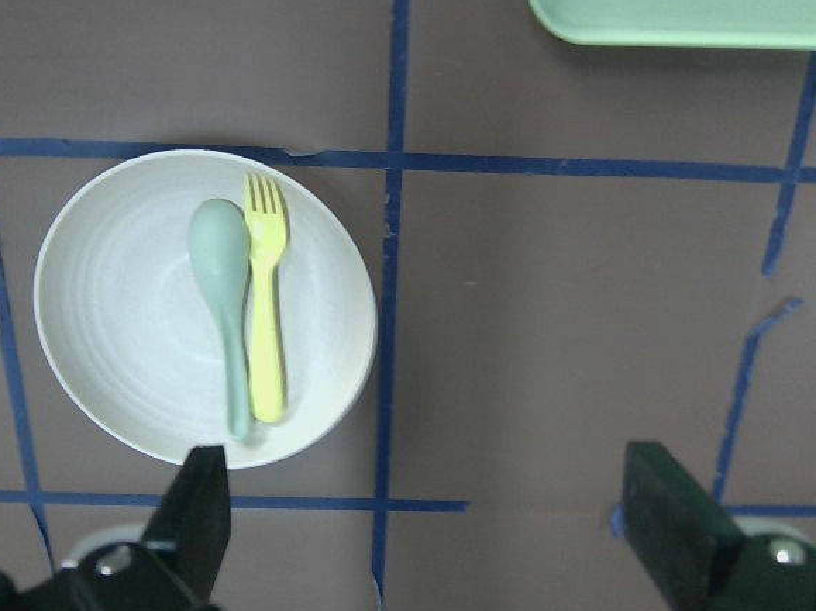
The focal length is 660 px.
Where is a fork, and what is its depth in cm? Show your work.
Pixel: (267, 220)
Endpoints: (265, 176), (270, 422)
Span in pixels = sqrt((270 - 265)^2 + (422 - 176)^2) = 246 px
True span: about 15.6 cm
Distance from the camera = focal length * true span / span in pixels = 660 * 15.6 / 246 = 41.9 cm
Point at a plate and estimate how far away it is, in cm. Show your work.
Pixel: (126, 325)
Endpoints: (34, 309), (375, 309)
Span in pixels = 375 - 34 = 341 px
True span: about 20.0 cm
Distance from the camera = focal length * true span / span in pixels = 660 * 20.0 / 341 = 38.7 cm
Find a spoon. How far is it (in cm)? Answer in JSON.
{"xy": [219, 237], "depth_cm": 38.6}
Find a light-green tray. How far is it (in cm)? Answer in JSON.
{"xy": [598, 4], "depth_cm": 36.1}
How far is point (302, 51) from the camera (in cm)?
36.7
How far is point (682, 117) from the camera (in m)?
0.384
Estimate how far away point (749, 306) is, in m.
0.425
